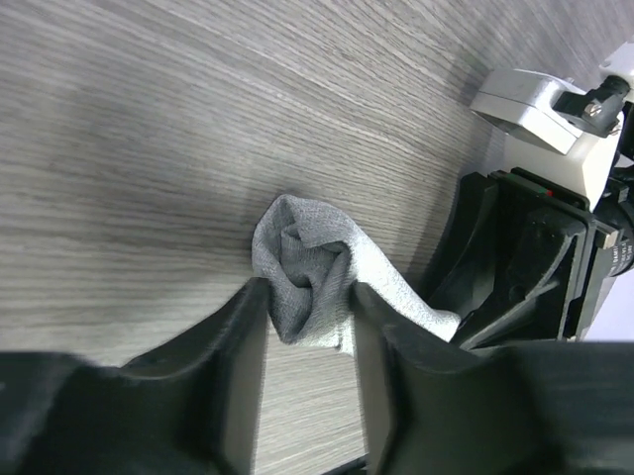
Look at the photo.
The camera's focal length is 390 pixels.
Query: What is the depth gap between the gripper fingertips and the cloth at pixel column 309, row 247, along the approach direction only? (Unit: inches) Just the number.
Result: 0.4
